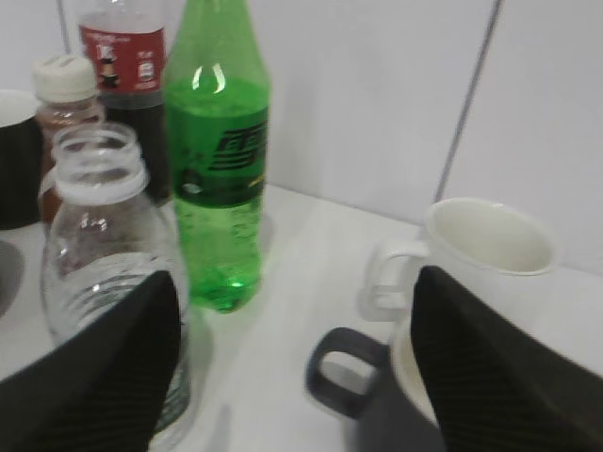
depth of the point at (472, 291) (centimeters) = 26.7
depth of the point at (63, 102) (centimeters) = 25.4
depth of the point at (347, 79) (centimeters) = 40.0
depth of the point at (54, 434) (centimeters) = 6.2
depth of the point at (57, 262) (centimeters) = 17.5
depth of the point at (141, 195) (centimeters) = 17.7
